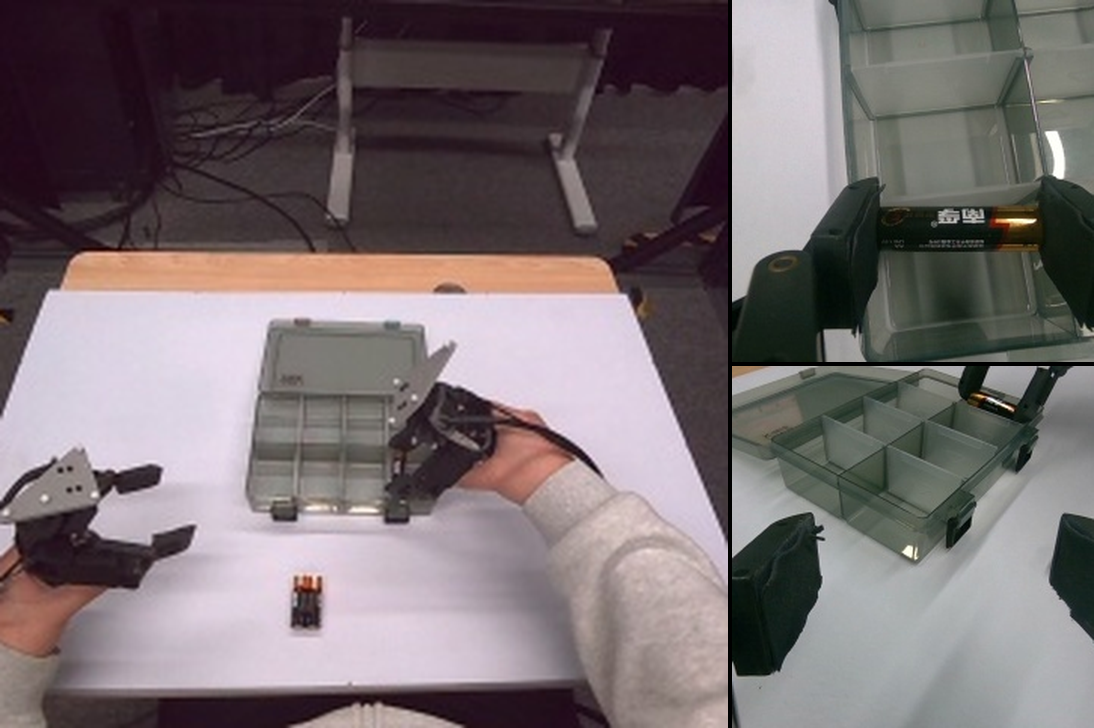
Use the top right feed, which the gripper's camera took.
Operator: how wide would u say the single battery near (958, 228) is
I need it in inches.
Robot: ~0.4 in
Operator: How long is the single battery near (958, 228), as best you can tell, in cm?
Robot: ~4.2 cm
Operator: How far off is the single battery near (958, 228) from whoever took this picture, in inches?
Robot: ~3.3 in
